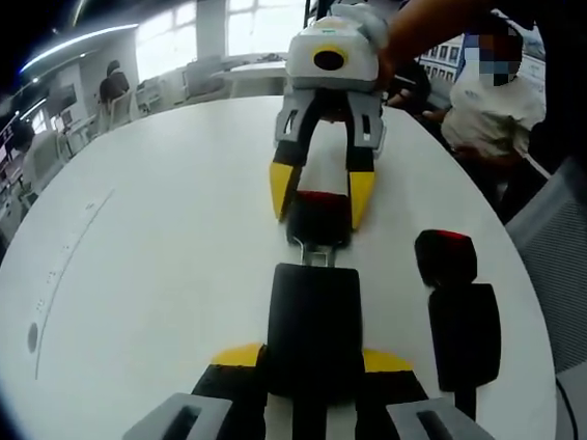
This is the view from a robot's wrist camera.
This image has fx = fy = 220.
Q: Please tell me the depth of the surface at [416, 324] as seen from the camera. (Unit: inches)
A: Approx. 4.9in.
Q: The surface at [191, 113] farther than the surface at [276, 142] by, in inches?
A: Approx. 11.5in.
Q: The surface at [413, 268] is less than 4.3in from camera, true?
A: No.
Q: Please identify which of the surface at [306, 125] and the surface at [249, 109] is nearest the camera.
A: The surface at [306, 125].
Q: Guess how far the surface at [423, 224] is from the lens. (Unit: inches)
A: Approx. 7.6in.
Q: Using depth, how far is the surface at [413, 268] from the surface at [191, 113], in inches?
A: Approx. 23.3in.
